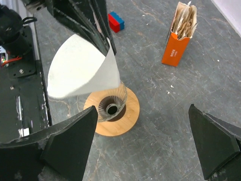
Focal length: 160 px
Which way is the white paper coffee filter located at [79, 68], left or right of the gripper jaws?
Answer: Left, as far as I can tell.
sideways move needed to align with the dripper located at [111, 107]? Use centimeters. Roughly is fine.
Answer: Around 7 centimeters to the left.
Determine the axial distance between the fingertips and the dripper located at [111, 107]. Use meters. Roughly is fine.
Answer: It's 0.12 meters.
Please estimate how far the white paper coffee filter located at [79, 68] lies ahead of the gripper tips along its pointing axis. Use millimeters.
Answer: Around 85 millimeters to go.
